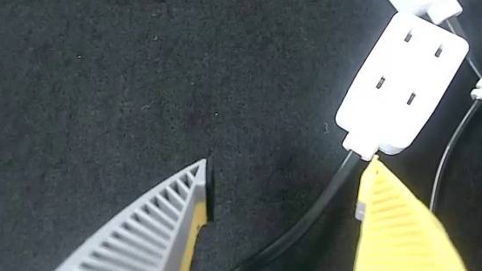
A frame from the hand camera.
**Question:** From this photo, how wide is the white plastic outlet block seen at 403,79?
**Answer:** 0.030 m.

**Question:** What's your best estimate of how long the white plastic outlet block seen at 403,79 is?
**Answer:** 0.057 m.

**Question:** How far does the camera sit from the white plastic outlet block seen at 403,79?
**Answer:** 0.149 m.

